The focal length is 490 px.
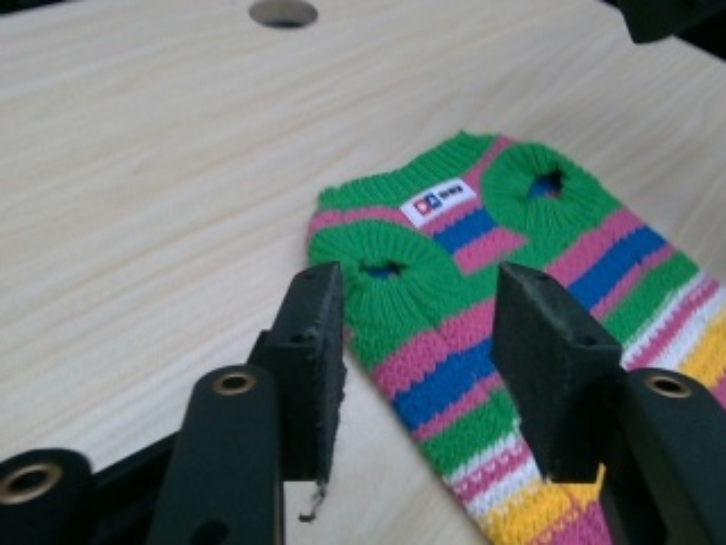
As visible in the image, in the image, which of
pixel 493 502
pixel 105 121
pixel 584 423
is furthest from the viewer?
pixel 105 121

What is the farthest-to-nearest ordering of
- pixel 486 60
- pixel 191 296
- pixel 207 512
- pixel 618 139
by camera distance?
pixel 486 60 → pixel 618 139 → pixel 191 296 → pixel 207 512

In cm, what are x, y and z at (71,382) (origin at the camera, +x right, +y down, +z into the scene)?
(-10.6, 4.0, 18.0)

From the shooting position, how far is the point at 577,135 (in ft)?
0.965

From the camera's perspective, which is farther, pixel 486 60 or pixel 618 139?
pixel 486 60

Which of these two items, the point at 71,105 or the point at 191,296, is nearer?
the point at 191,296

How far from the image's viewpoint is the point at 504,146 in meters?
0.268

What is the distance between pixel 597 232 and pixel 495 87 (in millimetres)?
133

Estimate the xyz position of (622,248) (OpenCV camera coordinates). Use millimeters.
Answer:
(124, -11, 230)

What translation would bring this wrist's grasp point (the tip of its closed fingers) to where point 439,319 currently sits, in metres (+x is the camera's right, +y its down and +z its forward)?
(0.018, 0.011, 0.083)

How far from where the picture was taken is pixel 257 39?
32.7 cm

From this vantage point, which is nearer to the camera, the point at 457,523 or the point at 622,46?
the point at 457,523

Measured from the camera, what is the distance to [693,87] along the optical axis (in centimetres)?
33.9

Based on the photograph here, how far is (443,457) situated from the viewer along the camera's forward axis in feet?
0.554

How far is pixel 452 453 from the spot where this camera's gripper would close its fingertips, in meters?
0.081

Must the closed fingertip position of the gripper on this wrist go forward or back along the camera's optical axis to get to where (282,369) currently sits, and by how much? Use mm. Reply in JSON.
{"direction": "back", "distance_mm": 39}

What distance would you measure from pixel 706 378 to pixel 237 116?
26.0 cm

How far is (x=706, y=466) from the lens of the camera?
0.053 meters

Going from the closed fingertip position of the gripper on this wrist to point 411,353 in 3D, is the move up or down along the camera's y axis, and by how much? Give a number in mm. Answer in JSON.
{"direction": "down", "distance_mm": 23}

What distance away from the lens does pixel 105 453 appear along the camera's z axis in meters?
0.167

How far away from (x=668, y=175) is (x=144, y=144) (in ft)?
0.954

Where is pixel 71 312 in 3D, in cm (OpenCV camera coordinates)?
(-11.5, 1.6, 19.7)

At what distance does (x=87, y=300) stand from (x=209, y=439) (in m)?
0.169

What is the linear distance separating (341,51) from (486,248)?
185 millimetres

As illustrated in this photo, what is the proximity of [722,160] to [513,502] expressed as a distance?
0.258 metres

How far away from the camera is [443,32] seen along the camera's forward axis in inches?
13.90

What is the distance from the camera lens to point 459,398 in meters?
0.179
